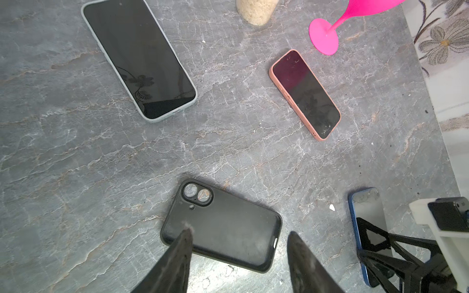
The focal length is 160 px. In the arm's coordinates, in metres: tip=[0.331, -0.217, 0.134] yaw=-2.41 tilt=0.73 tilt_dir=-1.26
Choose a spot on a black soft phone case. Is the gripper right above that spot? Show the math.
Black soft phone case: pixel (235, 228)
Going straight down, the gripper lands at: (205, 205)
Offset right in the picture ≈ 0.041 m
Offset up in the picture ≈ -0.029 m
Picture right, in the arm's axes = (cos(yaw), sin(yaw)) = (cos(-2.41), sin(-2.41)) = (-0.744, -0.668)
Picture up, in the arm's axes = (-sin(yaw), cos(yaw)) = (0.668, -0.744)
Move = offset right × picture right + offset up × picture up = 0.041 × (-0.744, -0.668) + (-0.029) × (0.668, -0.744) = (-0.050, -0.006) m
Goal = tip + move = (0.331, -0.217) + (-0.050, -0.006) = (0.281, -0.223) m
Length of the move = √((-0.050)² + (-0.006)²) = 0.050 m
Lined up (within 0.02 m)? 0.050 ≥ 0.02, so no
